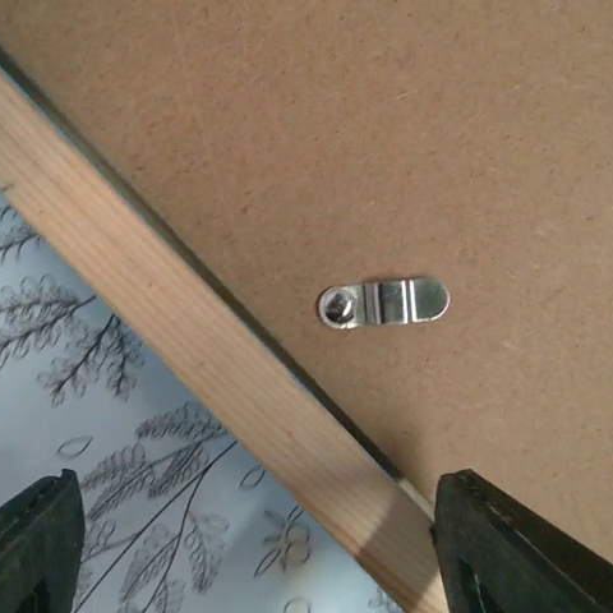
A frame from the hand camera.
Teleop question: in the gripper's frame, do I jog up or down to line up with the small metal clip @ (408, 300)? up
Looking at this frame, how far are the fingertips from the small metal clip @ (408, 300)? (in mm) approx. 48 millimetres
